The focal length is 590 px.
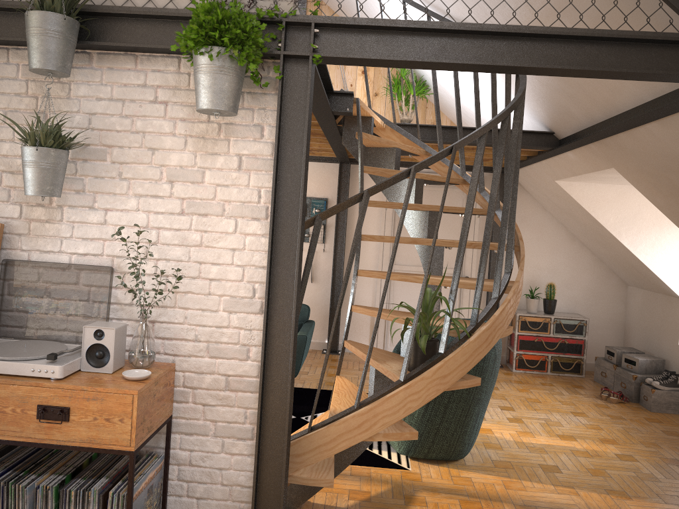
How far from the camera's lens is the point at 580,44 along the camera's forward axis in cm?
251

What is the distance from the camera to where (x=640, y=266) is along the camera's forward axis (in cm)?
609

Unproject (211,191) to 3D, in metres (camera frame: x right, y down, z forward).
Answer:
(-0.58, -0.17, 2.65)

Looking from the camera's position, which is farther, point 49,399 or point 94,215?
point 94,215

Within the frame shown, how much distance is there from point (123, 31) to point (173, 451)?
6.26 ft

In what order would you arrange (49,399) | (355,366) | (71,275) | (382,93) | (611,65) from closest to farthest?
1. (49,399)
2. (611,65)
3. (71,275)
4. (355,366)
5. (382,93)

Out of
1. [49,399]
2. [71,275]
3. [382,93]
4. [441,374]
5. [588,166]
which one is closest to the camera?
[49,399]

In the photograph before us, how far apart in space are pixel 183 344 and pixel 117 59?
4.36 ft

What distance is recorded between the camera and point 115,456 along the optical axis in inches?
101

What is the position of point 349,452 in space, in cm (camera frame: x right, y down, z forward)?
(5, 123, 324)

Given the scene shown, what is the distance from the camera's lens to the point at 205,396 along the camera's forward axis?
266 centimetres

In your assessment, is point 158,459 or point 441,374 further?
point 441,374

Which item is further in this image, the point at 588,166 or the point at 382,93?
the point at 382,93

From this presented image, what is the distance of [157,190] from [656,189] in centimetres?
349

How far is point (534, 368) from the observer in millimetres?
6880

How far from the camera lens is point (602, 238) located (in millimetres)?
6368

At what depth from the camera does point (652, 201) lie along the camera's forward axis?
4.47 meters

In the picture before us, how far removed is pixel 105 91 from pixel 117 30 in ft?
0.90

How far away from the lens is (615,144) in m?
4.16

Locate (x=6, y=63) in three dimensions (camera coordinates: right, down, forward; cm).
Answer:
(-152, -76, 269)

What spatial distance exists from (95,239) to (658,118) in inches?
121

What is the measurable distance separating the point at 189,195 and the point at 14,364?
3.18 feet

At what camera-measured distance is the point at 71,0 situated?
251 cm
